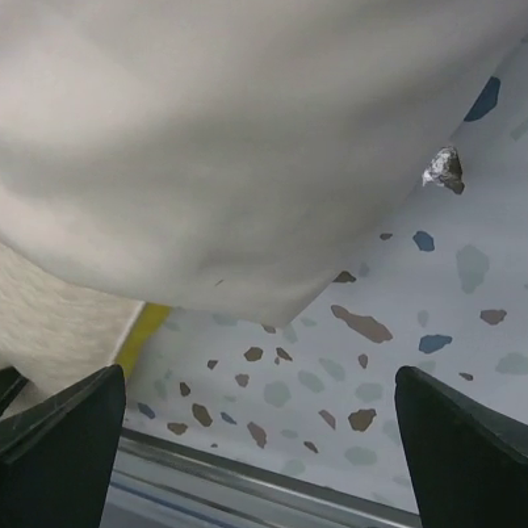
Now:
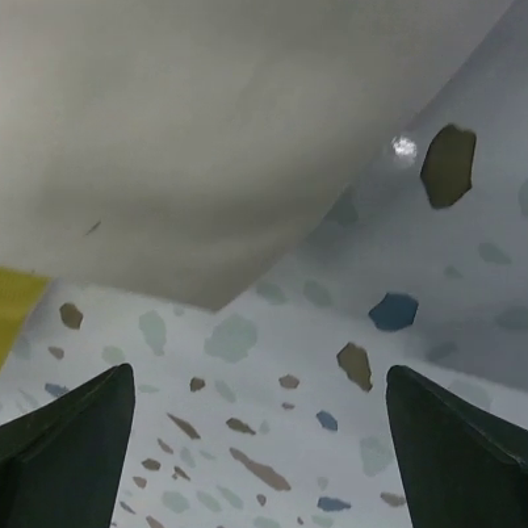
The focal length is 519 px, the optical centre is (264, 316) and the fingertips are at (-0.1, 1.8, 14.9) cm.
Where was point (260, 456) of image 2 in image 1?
[361, 308]
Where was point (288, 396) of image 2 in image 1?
[385, 227]
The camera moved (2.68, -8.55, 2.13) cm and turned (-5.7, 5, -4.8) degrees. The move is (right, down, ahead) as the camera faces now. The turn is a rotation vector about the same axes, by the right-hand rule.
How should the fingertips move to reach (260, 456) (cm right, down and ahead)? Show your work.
In image 1: (361, 308)
Lens distortion: small
Without the rotation = (361, 308) rotated by (5.7, -5, 4.8) degrees = (318, 263)
Shift in y = 263 - 456 = -193 px
Pixels from centre = 263 - 316 = -53 px
Depth = (focal length * move down - pixels from centre * move ahead) / shift = (519 * (-8.55) - (-53) * 2.13) / (-193) = (-4437.45 - (-112.89)) / (-193) = -4324.56 / (-193) = 22.4 cm
Right of the camera = (x - centre x) * depth / focal length = (260 - 264) * 22.4 / 519 = -0.2 cm
Down from the camera = (y - centre y) * depth / focal length = (456 - 316) * 22.4 / 519 = 6.0 cm
Offset = (right, down, depth) - fingertips = (-0.2, 6.0, 22.4) - (-0.1, 1.8, 14.9) = (-0.1, 4.2, 7.5) cm
If I closed now, would that point be between the fingertips? no
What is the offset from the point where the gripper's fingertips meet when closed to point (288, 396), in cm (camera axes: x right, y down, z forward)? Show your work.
In image 1: (385, 227)
Lens distortion: small
Without the rotation = (385, 227) rotated by (5.7, -5, 4.8) degrees = (349, 183)
Shift in y = 183 - 396 = -213 px
Pixels from centre = 183 - 316 = -133 px
Depth = (focal length * move down - pixels from centre * move ahead) / shift = (519 * (-8.55) - (-133) * 2.13) / (-213) = (-4437.45 - (-283.29)) / (-213) = -4154.16 / (-213) = 19.5 cm
Right of the camera = (x - centre x) * depth / focal length = (288 - 264) * 19.5 / 519 = 0.9 cm
Down from the camera = (y - centre y) * depth / focal length = (396 - 316) * 19.5 / 519 = 3.0 cm
Offset = (right, down, depth) - fingertips = (0.9, 3.0, 19.5) - (-0.1, 1.8, 14.9) = (1.0, 1.2, 4.6) cm
If I closed now, would that point be between the fingertips? no
